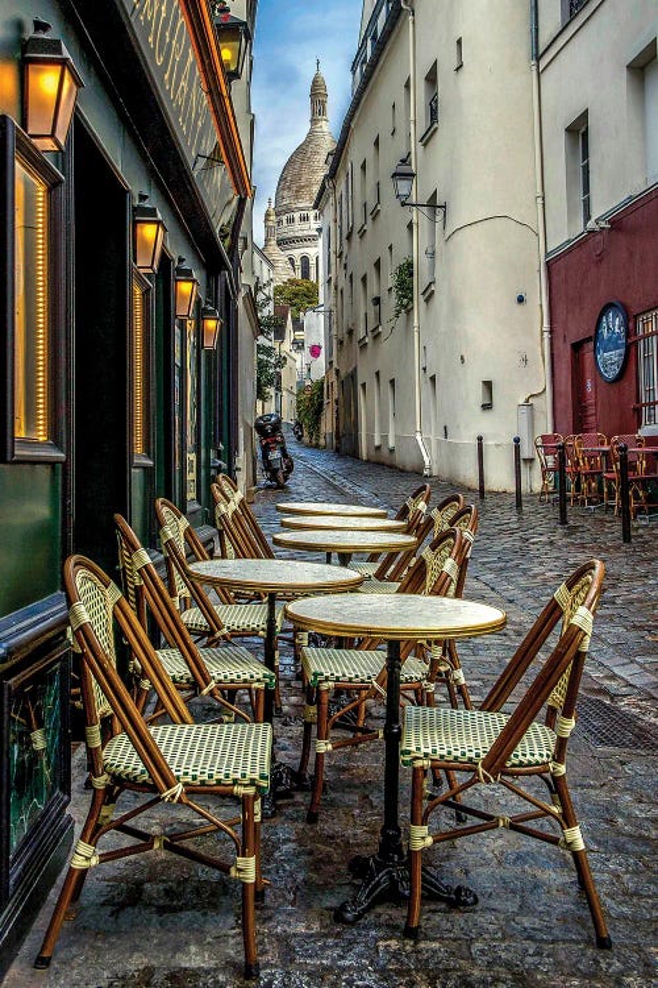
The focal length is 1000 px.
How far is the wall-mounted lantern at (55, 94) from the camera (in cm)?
287.3
